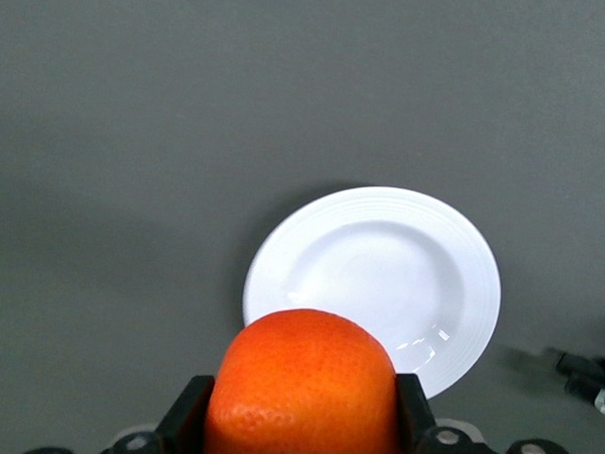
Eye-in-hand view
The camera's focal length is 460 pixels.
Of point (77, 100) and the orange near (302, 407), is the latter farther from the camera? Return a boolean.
false
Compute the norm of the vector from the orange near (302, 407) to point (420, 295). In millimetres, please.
301 mm
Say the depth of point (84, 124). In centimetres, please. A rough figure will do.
38 cm
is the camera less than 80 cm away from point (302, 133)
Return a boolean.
true
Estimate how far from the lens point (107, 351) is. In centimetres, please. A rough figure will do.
45 cm
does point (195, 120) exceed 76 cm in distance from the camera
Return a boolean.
false
